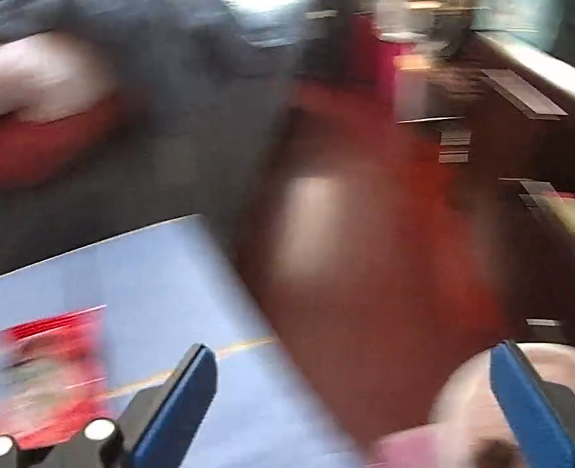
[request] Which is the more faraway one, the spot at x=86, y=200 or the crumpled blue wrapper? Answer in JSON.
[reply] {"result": null}
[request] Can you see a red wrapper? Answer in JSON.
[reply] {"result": true}
